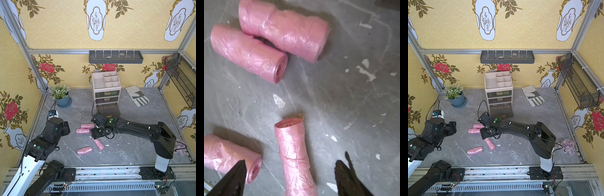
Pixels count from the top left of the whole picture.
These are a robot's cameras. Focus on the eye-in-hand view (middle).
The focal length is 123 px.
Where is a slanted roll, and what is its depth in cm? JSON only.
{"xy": [295, 162], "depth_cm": 14.8}
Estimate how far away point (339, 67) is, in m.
0.153
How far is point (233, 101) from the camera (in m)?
0.198
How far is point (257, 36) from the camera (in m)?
0.152
